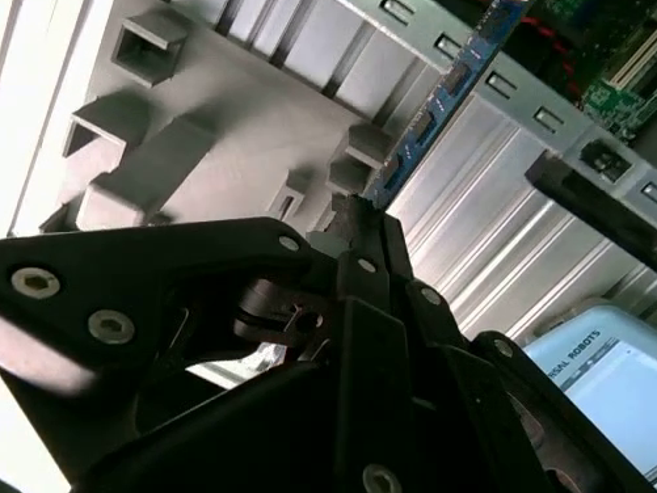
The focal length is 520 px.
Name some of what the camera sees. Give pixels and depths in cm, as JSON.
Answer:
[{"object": "fixture", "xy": [215, 131], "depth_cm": 36.5}]

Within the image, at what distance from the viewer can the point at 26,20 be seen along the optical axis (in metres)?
0.344

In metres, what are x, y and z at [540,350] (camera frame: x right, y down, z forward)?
(0.167, 0.082, 0.404)

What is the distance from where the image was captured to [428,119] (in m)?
0.164

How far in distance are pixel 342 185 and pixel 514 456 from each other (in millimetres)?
272

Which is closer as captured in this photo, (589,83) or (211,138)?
(589,83)

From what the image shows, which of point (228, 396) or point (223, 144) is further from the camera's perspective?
point (223, 144)

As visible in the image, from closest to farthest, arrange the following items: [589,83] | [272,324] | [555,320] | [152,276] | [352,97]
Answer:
[152,276] → [272,324] → [589,83] → [352,97] → [555,320]

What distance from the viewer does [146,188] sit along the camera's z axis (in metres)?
0.262

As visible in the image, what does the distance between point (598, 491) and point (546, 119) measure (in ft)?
0.437

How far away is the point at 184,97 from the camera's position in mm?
355

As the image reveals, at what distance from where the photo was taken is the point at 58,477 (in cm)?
6.5

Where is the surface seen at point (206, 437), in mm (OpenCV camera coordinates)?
(-16, 25, 68)

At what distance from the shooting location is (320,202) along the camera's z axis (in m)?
0.385

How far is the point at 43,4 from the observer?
33.8 cm

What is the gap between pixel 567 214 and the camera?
1.268 ft

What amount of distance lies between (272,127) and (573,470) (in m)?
0.304

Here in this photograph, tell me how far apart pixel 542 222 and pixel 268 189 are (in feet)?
0.676
